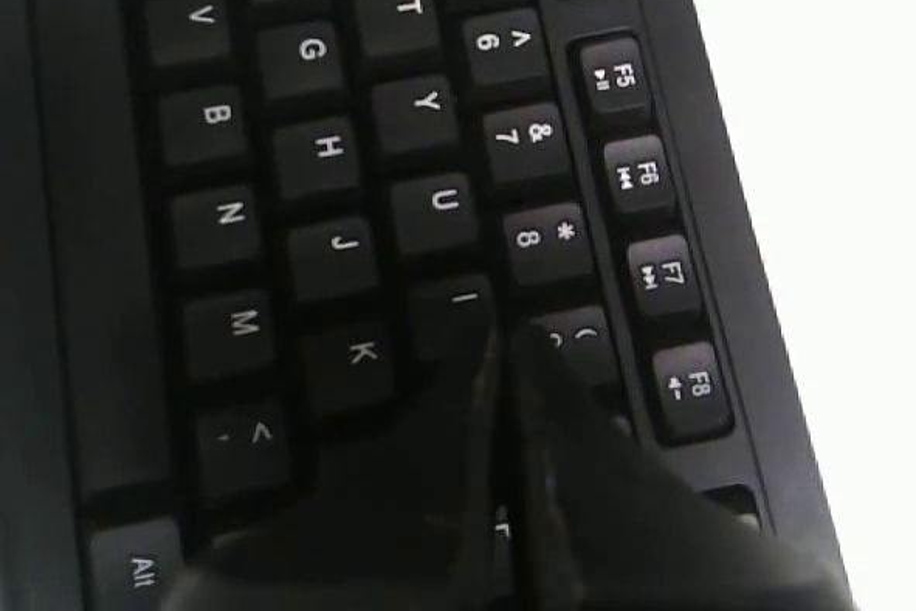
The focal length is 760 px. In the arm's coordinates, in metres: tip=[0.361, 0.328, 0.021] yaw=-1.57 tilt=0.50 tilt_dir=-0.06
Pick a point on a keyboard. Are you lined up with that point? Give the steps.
Keyboard: pixel (369, 110)
Spot straight below the gripper: (500, 413)
Gap right in the image ≈ -0.024 m
Gap up in the image ≈ 0.053 m
Image right, in the arm's axes = (cos(yaw), sin(yaw)) = (cos(-1.57), sin(-1.57)) = (0.001, -1.000)
Image up, in the arm's axes = (-sin(yaw), cos(yaw)) = (1.000, 0.001)
Move = gap right × image right + gap up × image up = -0.024 × (0.001, -1.000) + 0.053 × (1.000, 0.001) = (0.053, 0.024) m
New position = tip + move = (0.361, 0.328) + (0.053, 0.024) = (0.414, 0.352) m
Length of the move = √(0.053² + 0.024²) = 0.058 m
Lined up (within 0.02 m)? 0.058 ≥ 0.02, so no
